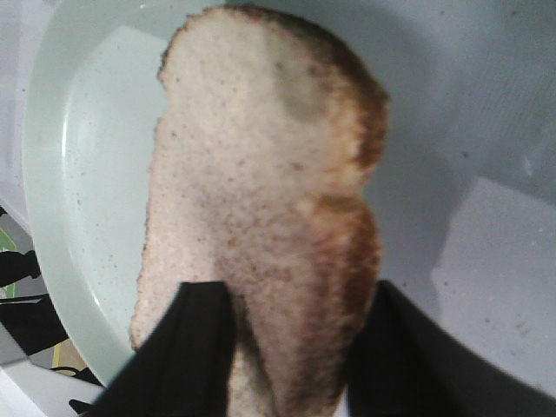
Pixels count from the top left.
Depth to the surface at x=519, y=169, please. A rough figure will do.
~4 in
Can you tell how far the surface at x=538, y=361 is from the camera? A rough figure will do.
~4 in
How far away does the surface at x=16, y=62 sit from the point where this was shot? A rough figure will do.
~11 in
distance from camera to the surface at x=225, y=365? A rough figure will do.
~4 in
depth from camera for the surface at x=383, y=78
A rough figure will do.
~5 in
